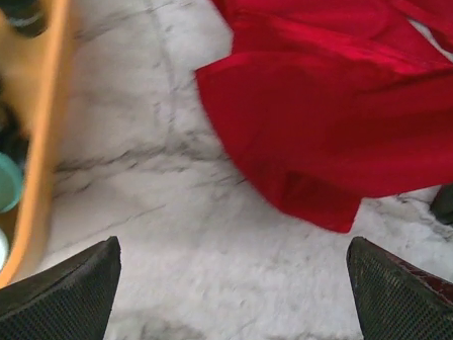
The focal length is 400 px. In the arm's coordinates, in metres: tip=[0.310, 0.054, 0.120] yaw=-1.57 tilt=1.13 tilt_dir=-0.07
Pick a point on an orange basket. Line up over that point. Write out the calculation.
Orange basket: at (31, 65)
Spot straight below the gripper: (206, 273)
Error right in the picture: about -0.118 m
Error up in the picture: about 0.133 m
Picture right, in the arm's axes = (cos(yaw), sin(yaw)) = (cos(-1.57), sin(-1.57)) = (0.001, -1.000)
Picture up, in the arm's axes = (-sin(yaw), cos(yaw)) = (1.000, 0.001)
Move = error right * picture right + error up * picture up = -0.118 * (0.001, -1.000) + 0.133 * (1.000, 0.001) = (0.133, 0.118) m
Target = tip + move = (0.310, 0.054) + (0.133, 0.118) = (0.443, 0.172) m
Distance to move = sqrt(0.133^2 + 0.118^2) = 0.178 m
Lined up to begin with (within 0.02 m)? 0.178 >= 0.02, so no
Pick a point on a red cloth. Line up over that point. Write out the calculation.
Red cloth: at (335, 107)
Spot straight below the gripper: (206, 273)
Error right in the picture: about 0.082 m
Error up in the picture: about 0.108 m
Picture right, in the arm's axes = (cos(yaw), sin(yaw)) = (cos(-1.57), sin(-1.57)) = (0.001, -1.000)
Picture up, in the arm's axes = (-sin(yaw), cos(yaw)) = (1.000, 0.001)
Move = error right * picture right + error up * picture up = 0.082 * (0.001, -1.000) + 0.108 * (1.000, 0.001) = (0.108, -0.082) m
Target = tip + move = (0.310, 0.054) + (0.108, -0.082) = (0.418, -0.028) m
Distance to move = sqrt(0.108^2 + (-0.082)^2) = 0.136 m
Lined up to begin with (within 0.02 m)? 0.136 >= 0.02, so no
